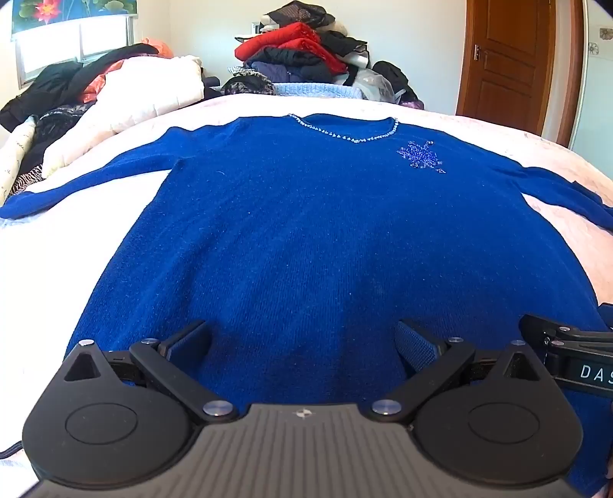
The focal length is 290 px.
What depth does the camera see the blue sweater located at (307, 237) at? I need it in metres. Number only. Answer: 0.203
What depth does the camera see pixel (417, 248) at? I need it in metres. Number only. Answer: 0.195
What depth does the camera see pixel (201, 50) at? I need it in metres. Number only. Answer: 2.075
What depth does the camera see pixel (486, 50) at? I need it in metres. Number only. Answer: 1.522
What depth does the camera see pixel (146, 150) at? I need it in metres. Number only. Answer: 0.357
